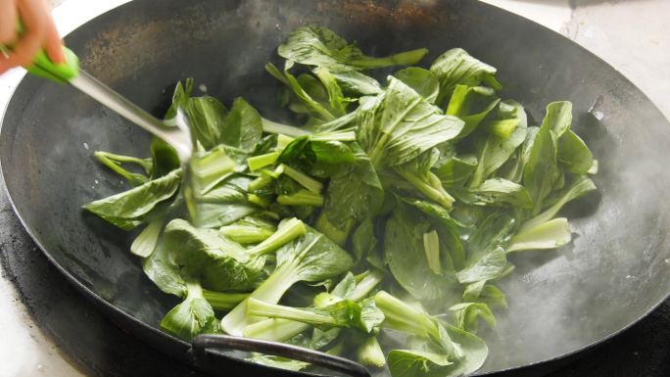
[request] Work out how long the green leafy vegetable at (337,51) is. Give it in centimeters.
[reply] ~14.0cm
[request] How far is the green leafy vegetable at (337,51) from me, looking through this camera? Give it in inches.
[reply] ~30.4in
